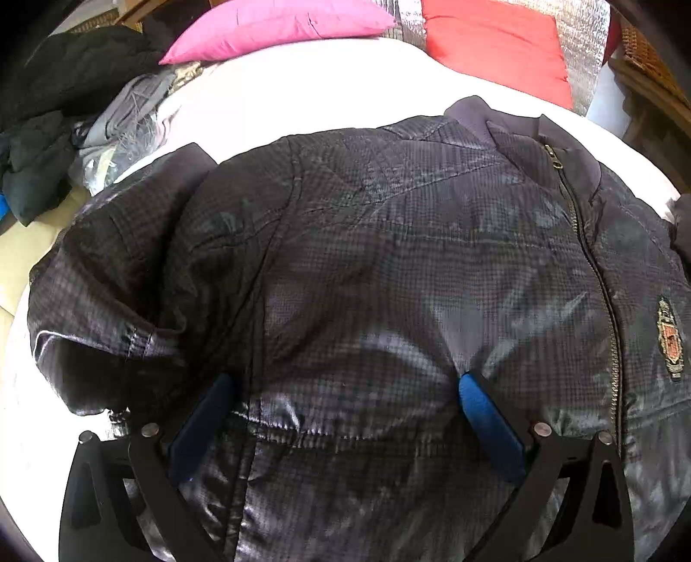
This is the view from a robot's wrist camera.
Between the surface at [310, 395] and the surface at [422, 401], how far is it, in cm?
Best guess: 4.4 centimeters.

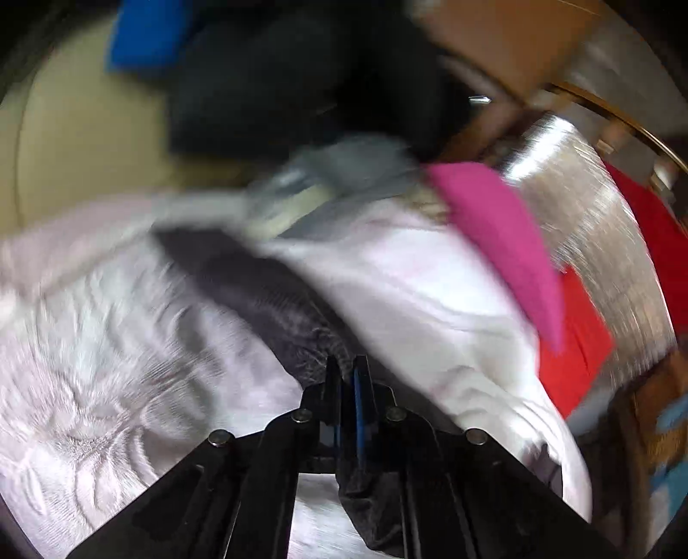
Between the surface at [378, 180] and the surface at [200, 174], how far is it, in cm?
Best guess: 20.5 centimeters.

